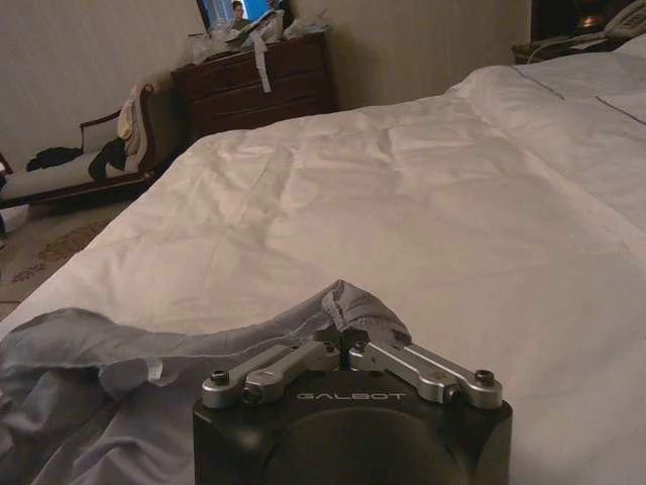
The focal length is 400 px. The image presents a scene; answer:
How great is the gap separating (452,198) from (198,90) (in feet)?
9.157

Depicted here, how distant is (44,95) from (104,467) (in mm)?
4255

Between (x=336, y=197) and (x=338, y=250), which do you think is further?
(x=336, y=197)

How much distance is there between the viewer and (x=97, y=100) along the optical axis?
3568 millimetres

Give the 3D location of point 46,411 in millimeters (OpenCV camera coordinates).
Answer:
(-282, 173, 406)

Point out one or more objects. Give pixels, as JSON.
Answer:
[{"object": "grey cloth", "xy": [348, 304]}]

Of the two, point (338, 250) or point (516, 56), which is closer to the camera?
point (338, 250)

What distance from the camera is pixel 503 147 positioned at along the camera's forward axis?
2.880 ft

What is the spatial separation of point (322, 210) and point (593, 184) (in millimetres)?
465

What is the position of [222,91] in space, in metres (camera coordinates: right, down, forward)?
(-0.732, -1.174, 3.000)

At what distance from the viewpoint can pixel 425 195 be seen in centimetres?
76.4

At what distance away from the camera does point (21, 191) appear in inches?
126.36

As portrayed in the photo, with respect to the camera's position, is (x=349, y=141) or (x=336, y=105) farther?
(x=336, y=105)

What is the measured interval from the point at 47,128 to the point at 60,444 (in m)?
4.245

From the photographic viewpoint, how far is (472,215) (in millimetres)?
657

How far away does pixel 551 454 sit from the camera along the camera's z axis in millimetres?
321

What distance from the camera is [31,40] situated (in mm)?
3345

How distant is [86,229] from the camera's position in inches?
118.81
